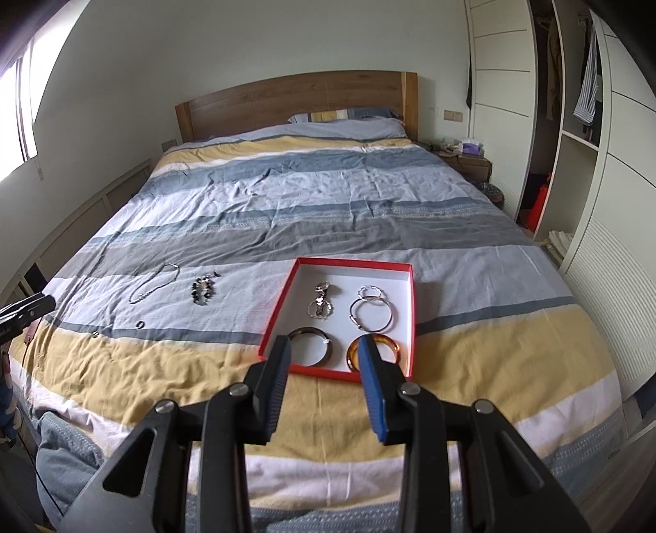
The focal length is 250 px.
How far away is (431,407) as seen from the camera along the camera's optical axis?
6.7 cm

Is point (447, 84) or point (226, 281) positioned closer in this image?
point (226, 281)

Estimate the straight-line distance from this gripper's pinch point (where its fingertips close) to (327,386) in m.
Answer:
0.213

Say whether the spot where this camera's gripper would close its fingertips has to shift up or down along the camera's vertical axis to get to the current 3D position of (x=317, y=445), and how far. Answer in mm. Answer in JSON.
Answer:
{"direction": "down", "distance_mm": 163}

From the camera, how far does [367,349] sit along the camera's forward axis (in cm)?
10.7

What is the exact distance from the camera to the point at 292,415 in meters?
0.278

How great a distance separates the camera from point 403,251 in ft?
1.649

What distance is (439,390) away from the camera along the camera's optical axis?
0.924ft

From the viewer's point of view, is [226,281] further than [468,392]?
Yes

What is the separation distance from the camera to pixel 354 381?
309 mm

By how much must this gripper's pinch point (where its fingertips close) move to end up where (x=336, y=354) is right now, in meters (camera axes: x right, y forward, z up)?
(0.016, 0.221, -0.076)

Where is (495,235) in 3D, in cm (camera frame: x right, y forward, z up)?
(43.6, 52.8, 10.4)

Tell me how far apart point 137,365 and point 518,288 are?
719 mm

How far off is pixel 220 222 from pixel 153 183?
0.922 meters

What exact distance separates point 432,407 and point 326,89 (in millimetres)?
1913

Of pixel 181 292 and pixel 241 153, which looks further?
pixel 241 153

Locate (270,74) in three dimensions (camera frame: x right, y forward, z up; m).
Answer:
(-0.389, 1.358, 1.457)

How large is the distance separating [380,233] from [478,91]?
1.793 m

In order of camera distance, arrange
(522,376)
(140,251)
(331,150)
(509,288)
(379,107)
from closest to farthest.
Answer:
1. (522,376)
2. (509,288)
3. (140,251)
4. (331,150)
5. (379,107)

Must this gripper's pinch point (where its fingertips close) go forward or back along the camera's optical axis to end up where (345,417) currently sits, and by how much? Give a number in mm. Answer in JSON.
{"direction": "forward", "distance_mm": 142}

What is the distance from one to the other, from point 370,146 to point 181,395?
1370 mm

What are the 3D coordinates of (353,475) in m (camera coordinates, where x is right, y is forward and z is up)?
(0.032, 0.213, -0.221)

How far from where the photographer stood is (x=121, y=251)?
0.632 meters

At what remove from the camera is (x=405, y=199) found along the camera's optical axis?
70.8 cm

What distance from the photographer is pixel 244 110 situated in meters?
1.509

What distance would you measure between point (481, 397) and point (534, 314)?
0.203m

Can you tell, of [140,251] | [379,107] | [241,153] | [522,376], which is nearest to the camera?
[522,376]
